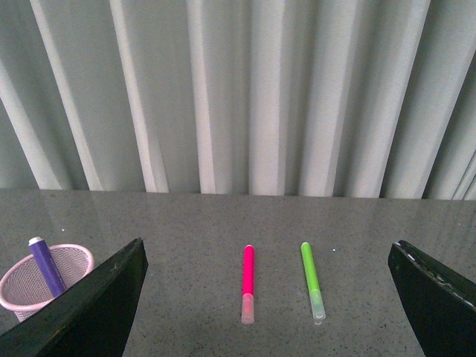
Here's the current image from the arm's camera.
Q1. How far sideways must you move the gripper to be aligned with the purple pen seen at x=40, y=251? Measure in centimeters. Answer in JSON. Count right as positive.
A1. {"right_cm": -23.7}

Q2. In the tool frame, what's the up-or-down component of the offset to the pink pen seen at x=248, y=256 from the tool axis? Measure in centimeters. Answer in JSON. Use signs: + is down.
A2. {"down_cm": 26.0}

Q3. fingertips to the purple pen seen at x=40, y=251, forward component along the gripper's axis only? Measure in centimeters. Answer in JSON.
A3. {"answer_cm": 17.6}

Q4. Looking down the gripper's axis, how far ahead of the tips is the pink pen seen at x=248, y=256? Measure in centimeters. Answer in JSON.
A4. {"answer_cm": 26.3}

Q5. Self-check: in my camera frame, up or down to aim at the purple pen seen at x=40, y=251? Answer in JSON.
A5. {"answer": "down"}

